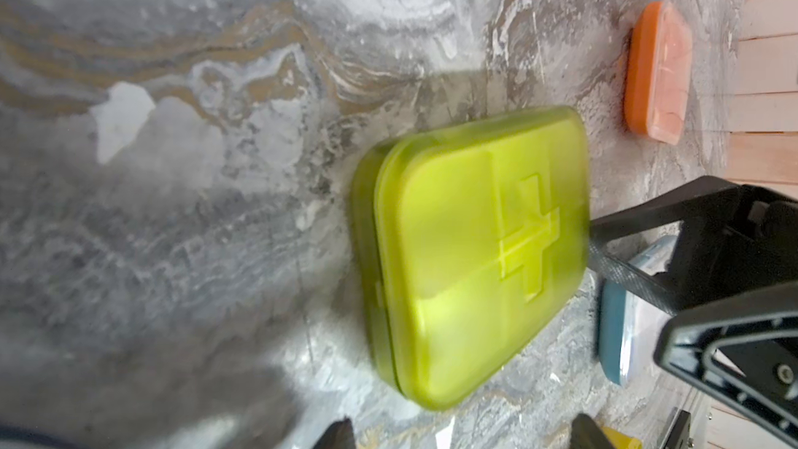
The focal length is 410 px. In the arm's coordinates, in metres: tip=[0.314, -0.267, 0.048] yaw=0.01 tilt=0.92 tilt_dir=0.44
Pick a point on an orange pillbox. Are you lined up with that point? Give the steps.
Orange pillbox: at (657, 79)
Where the gripper would land if lowered vertically: (407, 402)
Offset right in the picture ~ 0.176 m
Offset up in the picture ~ 0.093 m
Picture right, in the arm's axes = (cos(yaw), sin(yaw)) = (cos(0.01), sin(0.01)) = (1.000, 0.010)
Picture up, in the arm's axes = (-sin(yaw), cos(yaw)) = (-0.010, 1.000)
Move = offset right * picture right + offset up * picture up = 0.176 * (1.000, 0.010) + 0.093 * (-0.010, 1.000) = (0.175, 0.095) m
Target = tip + move = (0.314, -0.267) + (0.175, 0.095) = (0.489, -0.172) m
Distance to move = sqrt(0.175**2 + 0.095**2) = 0.199 m
Lined up (within 0.02 m)? 0.199 >= 0.02, so no
